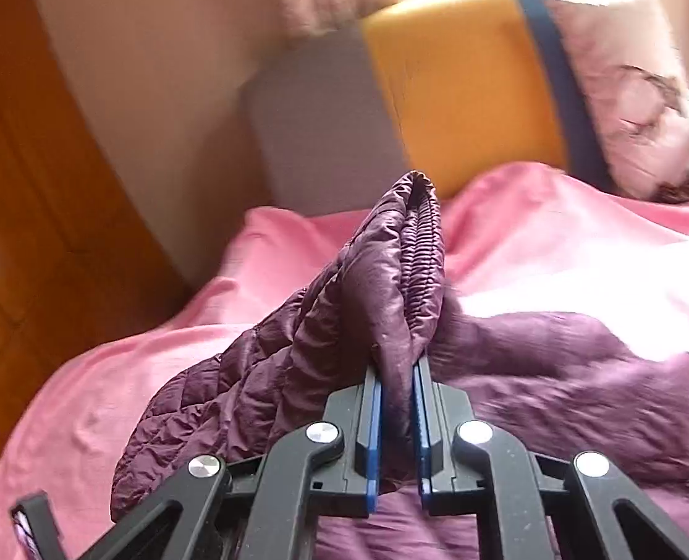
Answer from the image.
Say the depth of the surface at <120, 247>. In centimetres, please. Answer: 128.1 cm
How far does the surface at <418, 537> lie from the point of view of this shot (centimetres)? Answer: 20.3 cm
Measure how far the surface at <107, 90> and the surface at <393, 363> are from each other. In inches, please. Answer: 60.1 in
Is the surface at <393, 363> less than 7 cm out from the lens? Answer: No
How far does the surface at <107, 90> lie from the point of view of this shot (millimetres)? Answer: 1090 mm
